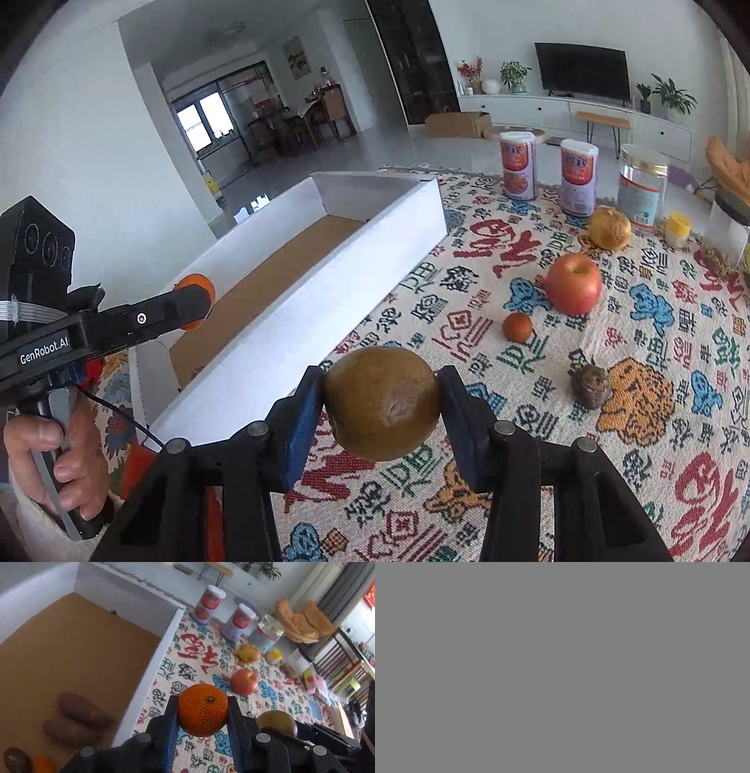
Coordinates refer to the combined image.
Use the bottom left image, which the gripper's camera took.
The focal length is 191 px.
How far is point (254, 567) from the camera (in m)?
2.742
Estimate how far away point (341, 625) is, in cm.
214.9
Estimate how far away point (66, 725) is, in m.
0.193
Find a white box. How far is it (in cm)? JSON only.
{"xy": [130, 664], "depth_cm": 36.1}
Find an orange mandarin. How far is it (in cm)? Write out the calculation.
Position in the image: (203, 714)
Edge pixels: (177, 710), (228, 710)
Apparent span = 228 - 177 = 51 px
Real span ≈ 2.9 cm
Depth = focal length · real span / apparent span = 191 · 2.9 / 51 = 10.9 cm
